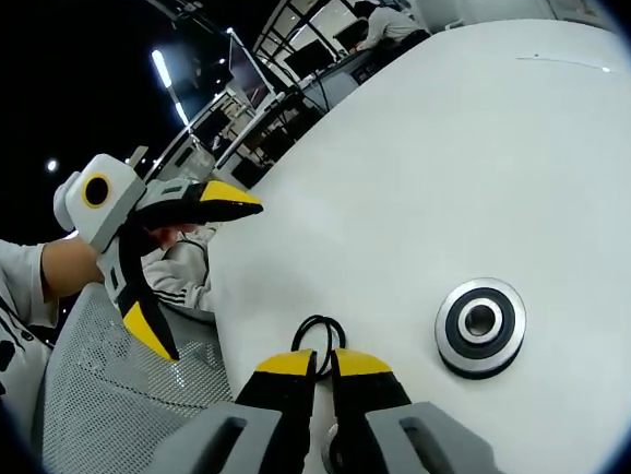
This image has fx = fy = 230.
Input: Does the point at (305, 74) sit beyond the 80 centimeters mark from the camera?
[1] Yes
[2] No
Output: 1
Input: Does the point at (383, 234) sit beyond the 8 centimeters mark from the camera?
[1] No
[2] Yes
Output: 2
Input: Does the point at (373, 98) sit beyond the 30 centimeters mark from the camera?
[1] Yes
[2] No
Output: 1
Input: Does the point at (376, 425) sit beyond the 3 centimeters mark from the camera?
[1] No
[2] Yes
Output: 2
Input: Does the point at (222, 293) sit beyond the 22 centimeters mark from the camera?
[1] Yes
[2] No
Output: 1
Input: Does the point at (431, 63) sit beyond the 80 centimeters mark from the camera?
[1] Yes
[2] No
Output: 2
